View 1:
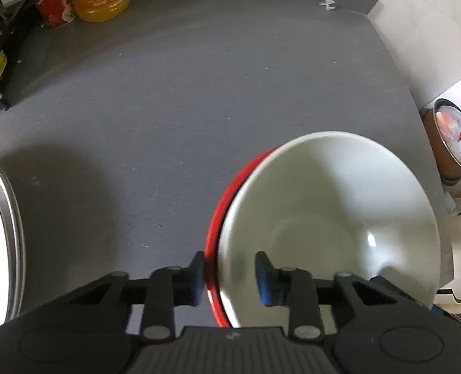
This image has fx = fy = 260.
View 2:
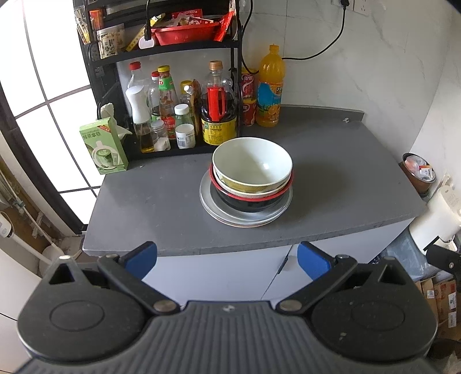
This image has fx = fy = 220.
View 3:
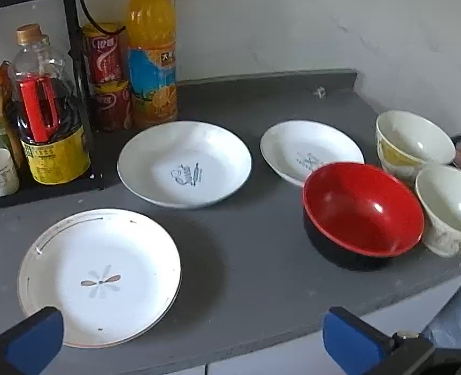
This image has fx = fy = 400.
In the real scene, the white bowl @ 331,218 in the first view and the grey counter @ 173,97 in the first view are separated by 19.7 cm, point to point.
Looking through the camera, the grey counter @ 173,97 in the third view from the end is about 25.8 cm away.
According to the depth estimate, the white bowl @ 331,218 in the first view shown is 19.1 cm from the camera.
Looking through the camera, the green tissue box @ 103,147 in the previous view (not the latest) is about 51.1 cm away.
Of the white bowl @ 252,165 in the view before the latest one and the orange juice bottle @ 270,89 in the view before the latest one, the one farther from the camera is the orange juice bottle.
